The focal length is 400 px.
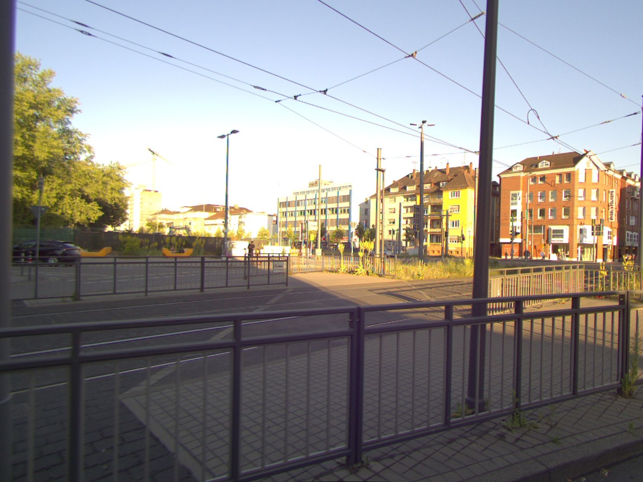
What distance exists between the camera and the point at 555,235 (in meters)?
72.4

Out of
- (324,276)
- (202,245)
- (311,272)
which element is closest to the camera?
(324,276)

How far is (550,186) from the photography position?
242 feet

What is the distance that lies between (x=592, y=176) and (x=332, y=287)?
78.4 metres

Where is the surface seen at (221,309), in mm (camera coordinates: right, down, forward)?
(-1965, 1297, 7987)

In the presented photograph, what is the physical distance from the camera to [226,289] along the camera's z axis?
10962 mm

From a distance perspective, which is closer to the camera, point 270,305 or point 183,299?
point 270,305

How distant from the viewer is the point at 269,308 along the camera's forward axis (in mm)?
8128

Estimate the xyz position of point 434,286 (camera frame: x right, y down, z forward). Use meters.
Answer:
(3.76, 1.45, 12.93)

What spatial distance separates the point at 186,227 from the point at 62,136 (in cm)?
1858

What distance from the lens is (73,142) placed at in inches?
2122

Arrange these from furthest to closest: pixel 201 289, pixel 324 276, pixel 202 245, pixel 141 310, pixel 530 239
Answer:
pixel 530 239, pixel 202 245, pixel 324 276, pixel 201 289, pixel 141 310

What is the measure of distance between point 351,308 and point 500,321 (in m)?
2.90

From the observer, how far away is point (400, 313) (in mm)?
7758

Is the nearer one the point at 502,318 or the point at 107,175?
the point at 502,318

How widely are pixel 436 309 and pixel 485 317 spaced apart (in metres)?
1.26

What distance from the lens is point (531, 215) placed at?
76185 mm

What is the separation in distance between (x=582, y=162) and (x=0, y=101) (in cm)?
8665

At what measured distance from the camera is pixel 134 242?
38.3 meters

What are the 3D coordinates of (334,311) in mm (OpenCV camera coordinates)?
(263, 1351, 7837)

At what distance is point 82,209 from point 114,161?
23.2 feet

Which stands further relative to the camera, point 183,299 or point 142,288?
point 142,288

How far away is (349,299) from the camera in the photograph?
30.9ft
